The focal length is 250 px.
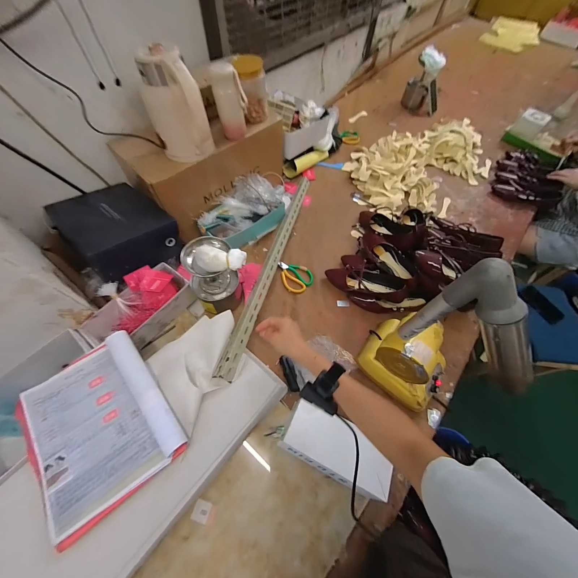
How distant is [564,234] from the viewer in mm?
1152

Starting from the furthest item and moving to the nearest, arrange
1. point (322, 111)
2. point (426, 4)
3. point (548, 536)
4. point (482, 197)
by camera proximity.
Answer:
point (426, 4) → point (482, 197) → point (322, 111) → point (548, 536)

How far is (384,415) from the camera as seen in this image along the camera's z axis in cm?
37.8

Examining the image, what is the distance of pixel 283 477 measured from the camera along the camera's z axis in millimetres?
602

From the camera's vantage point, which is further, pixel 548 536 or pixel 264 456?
pixel 264 456

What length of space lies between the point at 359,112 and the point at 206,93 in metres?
1.008

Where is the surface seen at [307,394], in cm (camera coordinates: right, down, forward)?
(3.4, 19.0, 45.8)

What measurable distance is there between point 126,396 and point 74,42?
820mm

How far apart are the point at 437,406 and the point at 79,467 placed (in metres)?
0.848

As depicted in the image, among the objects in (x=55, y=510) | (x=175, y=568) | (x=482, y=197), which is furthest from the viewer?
(x=482, y=197)

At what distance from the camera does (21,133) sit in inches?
24.56

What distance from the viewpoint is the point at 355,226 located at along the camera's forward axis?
100.8 cm

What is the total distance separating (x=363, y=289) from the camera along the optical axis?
807mm

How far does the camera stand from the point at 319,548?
21.53 inches

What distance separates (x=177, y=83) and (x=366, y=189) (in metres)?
0.795

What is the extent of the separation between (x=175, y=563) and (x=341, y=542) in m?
0.356

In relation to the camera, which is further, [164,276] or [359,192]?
[359,192]

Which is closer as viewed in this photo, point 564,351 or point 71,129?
point 71,129

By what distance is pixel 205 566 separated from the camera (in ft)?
1.761

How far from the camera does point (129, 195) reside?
2.751ft

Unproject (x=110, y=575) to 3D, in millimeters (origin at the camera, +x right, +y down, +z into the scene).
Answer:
(-313, 502, 445)

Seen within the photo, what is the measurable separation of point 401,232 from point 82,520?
108.9cm

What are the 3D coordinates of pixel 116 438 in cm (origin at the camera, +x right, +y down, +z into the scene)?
(-35.4, 30.8, 52.2)
